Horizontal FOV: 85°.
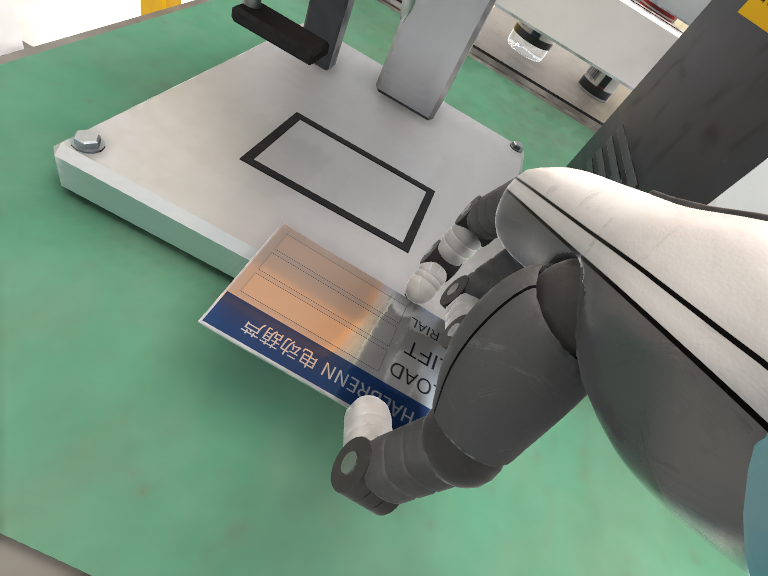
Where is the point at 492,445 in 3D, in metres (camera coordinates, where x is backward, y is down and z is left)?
(-0.093, 0.035, -0.024)

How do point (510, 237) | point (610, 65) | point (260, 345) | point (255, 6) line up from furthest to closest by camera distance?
point (610, 65) → point (255, 6) → point (260, 345) → point (510, 237)

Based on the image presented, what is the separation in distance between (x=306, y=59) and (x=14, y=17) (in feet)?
6.00

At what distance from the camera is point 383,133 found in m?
0.34

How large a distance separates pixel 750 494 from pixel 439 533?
0.18 meters

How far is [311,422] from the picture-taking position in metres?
0.20

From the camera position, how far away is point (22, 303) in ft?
0.61

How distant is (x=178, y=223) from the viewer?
0.707ft

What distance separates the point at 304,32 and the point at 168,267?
15.2 cm

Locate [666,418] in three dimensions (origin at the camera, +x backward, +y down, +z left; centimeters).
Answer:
(-5.7, 1.8, -3.8)

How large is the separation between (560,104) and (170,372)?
70.8 cm

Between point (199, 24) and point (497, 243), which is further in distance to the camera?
point (199, 24)

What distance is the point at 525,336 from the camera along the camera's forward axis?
8.1cm

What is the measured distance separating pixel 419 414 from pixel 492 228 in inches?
3.01

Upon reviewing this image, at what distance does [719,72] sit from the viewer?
9.50 inches

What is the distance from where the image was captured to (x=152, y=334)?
7.90 inches

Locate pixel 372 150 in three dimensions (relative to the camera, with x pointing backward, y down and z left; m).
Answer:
(-0.317, -0.105, 0.009)

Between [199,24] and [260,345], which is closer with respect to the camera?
[260,345]

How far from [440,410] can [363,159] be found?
24.1cm

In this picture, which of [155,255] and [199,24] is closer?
[155,255]

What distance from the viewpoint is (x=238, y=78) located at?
0.30 m

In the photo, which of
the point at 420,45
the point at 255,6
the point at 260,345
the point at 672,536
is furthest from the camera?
the point at 420,45

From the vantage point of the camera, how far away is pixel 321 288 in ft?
0.57
